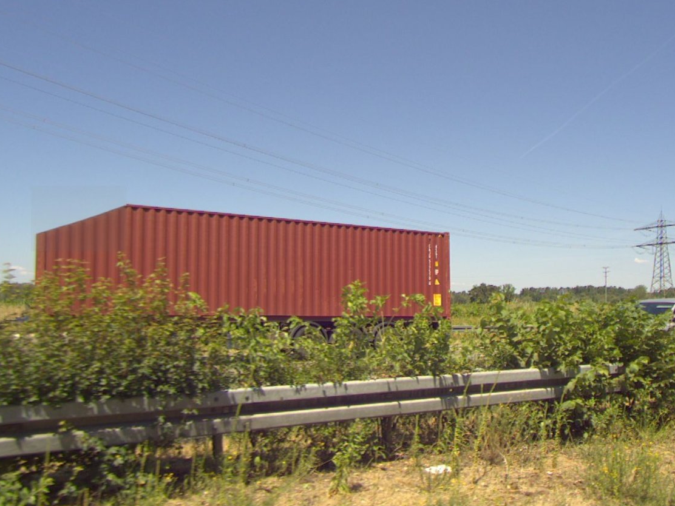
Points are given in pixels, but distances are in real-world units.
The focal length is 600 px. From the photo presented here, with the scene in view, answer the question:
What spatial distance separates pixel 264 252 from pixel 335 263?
2.29 metres

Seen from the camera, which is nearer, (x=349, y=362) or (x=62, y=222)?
(x=349, y=362)

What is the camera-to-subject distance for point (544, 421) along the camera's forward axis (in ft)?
17.4

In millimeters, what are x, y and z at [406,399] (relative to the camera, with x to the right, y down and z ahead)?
(577, 1178, 4915)

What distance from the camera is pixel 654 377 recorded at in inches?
242

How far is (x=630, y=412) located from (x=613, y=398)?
1.91 feet

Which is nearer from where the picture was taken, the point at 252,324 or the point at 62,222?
the point at 252,324

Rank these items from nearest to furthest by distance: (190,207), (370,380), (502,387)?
(370,380)
(502,387)
(190,207)

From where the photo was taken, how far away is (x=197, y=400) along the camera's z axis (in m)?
4.10

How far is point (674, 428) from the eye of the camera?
582 cm

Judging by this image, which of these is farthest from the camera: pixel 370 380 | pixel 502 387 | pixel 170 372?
pixel 502 387

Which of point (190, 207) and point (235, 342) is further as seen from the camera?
point (190, 207)

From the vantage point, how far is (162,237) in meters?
16.0

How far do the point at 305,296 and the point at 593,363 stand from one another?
12.2 m

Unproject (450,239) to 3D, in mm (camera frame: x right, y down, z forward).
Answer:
(3884, -418, 20249)

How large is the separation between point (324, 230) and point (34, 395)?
573 inches

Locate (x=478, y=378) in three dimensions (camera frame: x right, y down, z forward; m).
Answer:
(1.25, 1.07, 5.20)

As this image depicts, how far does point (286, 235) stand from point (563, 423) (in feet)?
42.2

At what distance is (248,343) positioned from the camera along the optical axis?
4614mm

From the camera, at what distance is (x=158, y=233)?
1594 cm

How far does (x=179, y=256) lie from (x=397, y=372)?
476 inches

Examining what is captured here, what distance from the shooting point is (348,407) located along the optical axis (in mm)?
4695

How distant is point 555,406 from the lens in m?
5.97
